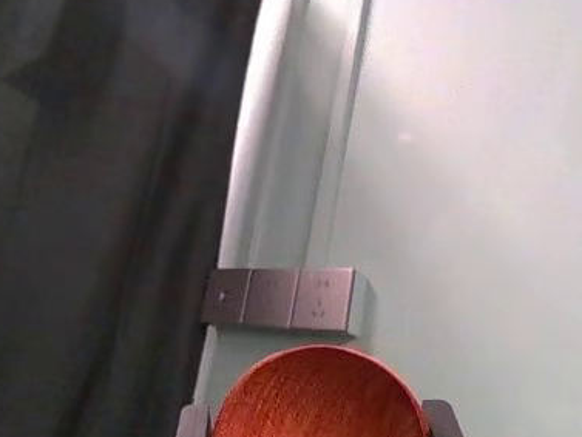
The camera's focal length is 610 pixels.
more remote of the point at (286, 10) and the point at (130, 142) - The point at (286, 10)
depth reading for the point at (102, 396) - 0.873 m
closer to viewer the point at (307, 161) vs the point at (490, 297) - The point at (490, 297)
the point at (499, 426) observed depth - 0.688 m
depth reading for the point at (389, 99) - 0.938 m
measured distance the point at (286, 10) to the point at (499, 426) - 0.824 m
